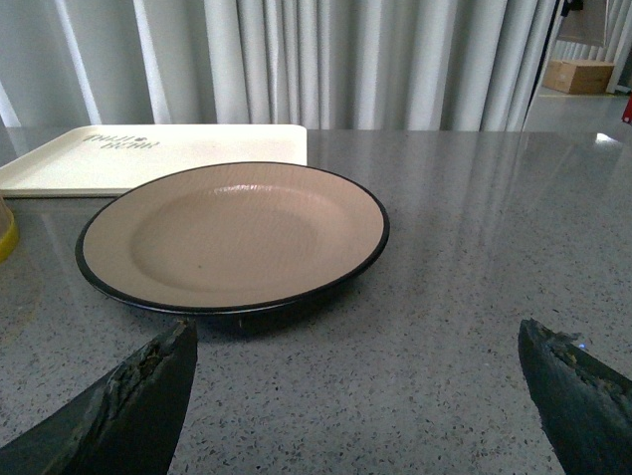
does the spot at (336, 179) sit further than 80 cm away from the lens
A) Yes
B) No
B) No
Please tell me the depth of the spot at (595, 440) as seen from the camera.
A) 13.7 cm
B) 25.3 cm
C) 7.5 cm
C) 7.5 cm
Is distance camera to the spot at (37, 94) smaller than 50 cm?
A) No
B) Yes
A) No
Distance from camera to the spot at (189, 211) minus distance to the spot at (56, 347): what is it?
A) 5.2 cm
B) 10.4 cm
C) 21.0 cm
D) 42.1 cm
B) 10.4 cm
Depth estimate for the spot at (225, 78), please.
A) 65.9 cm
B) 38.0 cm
A) 65.9 cm
